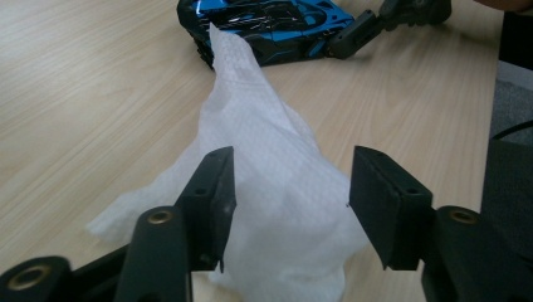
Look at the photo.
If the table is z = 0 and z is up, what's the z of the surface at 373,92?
0.0 cm.

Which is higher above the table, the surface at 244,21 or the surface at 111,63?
The surface at 244,21.

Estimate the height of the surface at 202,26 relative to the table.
2.7 cm.

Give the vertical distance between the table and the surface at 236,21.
2.6 cm.

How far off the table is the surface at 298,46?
1.6 cm.

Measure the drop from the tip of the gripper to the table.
4.7 cm.

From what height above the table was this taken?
14.4 cm.

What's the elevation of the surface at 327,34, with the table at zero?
2.1 cm.

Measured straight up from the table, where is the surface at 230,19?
2.6 cm.

